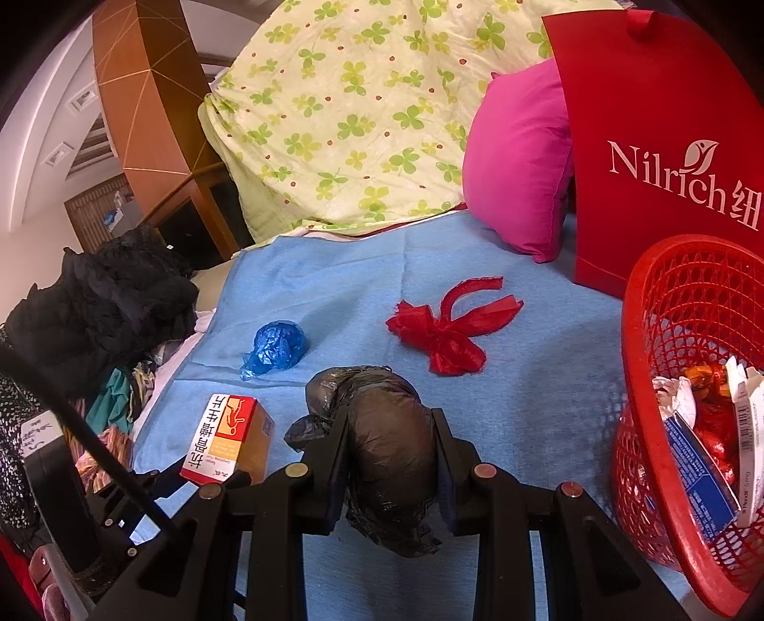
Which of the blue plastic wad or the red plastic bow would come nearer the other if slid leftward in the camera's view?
The red plastic bow
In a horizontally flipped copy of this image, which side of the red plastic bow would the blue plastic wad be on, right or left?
Right
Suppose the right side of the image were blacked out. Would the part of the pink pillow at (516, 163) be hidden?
Yes
